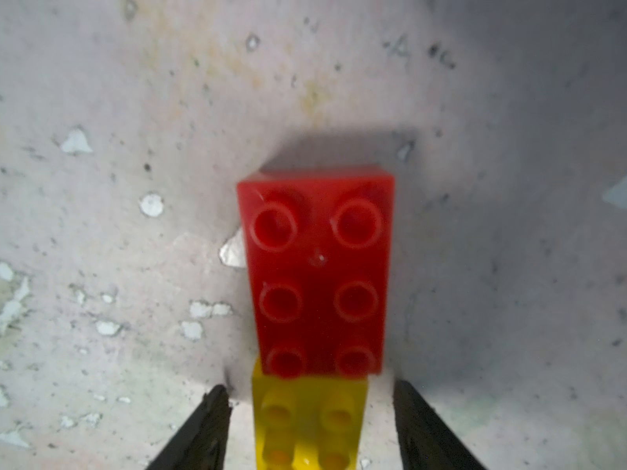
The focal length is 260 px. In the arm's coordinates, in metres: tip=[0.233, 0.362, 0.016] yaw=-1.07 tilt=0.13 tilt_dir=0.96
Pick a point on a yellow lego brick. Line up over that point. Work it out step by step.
Yellow lego brick: pixel (307, 410)
Where the gripper would land: (306, 392)
Error right in the image ~ 0.001 m
Error up in the image ~ 0.013 m (measured parallel to the ground, though from here the point appears below the landing spot)
Image right, in the arm's axes = (cos(yaw), sin(yaw)) = (cos(-1.07), sin(-1.07)) = (0.480, -0.877)
Image up, in the arm's axes = (-sin(yaw), cos(yaw)) = (0.877, 0.480)
Move = error right * image right + error up * image up = 0.001 * (0.480, -0.877) + 0.013 * (0.877, 0.480) = (0.012, 0.005) m
New position = tip + move = (0.233, 0.362) + (0.012, 0.005) = (0.245, 0.367) m
Length of the move = sqrt(0.012**2 + 0.005**2) = 0.013 m
Already lined up (within 0.02 m)? 0.013 < 0.02, so yes
